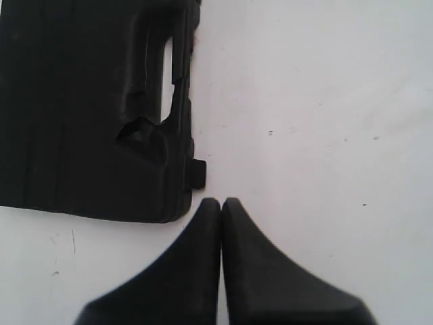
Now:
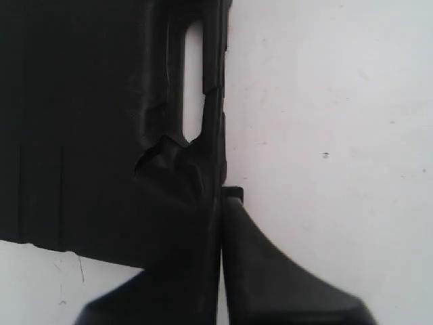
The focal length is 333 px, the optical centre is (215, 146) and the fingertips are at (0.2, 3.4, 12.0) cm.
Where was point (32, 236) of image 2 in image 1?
[33, 201]
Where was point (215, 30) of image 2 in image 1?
[181, 35]
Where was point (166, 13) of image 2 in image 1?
[145, 24]
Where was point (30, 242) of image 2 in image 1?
[31, 206]
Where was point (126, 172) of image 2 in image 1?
[109, 141]
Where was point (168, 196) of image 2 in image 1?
[141, 160]
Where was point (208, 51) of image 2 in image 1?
[176, 50]
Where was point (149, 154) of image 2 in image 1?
[129, 129]
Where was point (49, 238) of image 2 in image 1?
[46, 201]
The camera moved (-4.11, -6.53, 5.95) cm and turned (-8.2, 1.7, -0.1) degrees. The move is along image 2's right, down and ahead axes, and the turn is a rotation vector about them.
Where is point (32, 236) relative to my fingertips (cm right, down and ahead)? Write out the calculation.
Same point in image 1: (33, 201)
Lens distortion: small
With the camera's turn undone = (33, 201) rotated by (8.2, -1.7, 0.1) degrees = (22, 153)
Disparity in y = 153 - 236 = -83 px
Pixels from centre = 153 - 146 = 7 px
Depth = (focal length * move down - pixels from centre * move ahead) / disparity = (333 * (-6.53) - 7 * 5.95) / (-83) = (-2174.49 - 41.65) / (-83) = -2216.14 / (-83) = 26.7 cm
Right of the camera = (x - centre x) * depth / focal length = (32 - 215) * 26.7 / 333 = -14.7 cm
Down from the camera = (y - centre y) * depth / focal length = (236 - 146) * 26.7 / 333 = 7.2 cm
From the fingertips = (right, down, depth) - fingertips = (-14.7, 7.2, 26.7) - (0.2, 3.4, 12.0) = (-14.9, 3.8, 14.7) cm
Between the fingers? no
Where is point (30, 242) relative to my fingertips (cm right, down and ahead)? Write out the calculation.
Same point in image 1: (31, 206)
Lens distortion: small
With the camera's turn undone = (31, 206) rotated by (8.2, -1.7, 0.1) degrees = (21, 158)
Disparity in y = 158 - 242 = -84 px
Pixels from centre = 158 - 146 = 12 px
Depth = (focal length * move down - pixels from centre * move ahead) / disparity = (333 * (-6.53) - 12 * 5.95) / (-84) = (-2174.49 - 71.4) / (-84) = -2245.89 / (-84) = 26.7 cm
Right of the camera ~ -14.7 cm
Down from the camera ~ 7.6 cm
From the fingertips = (right, down, depth) - fingertips = (-14.7, 7.6, 26.7) - (0.2, 3.4, 12.0) = (-14.9, 4.2, 14.7) cm
Between the fingers? no
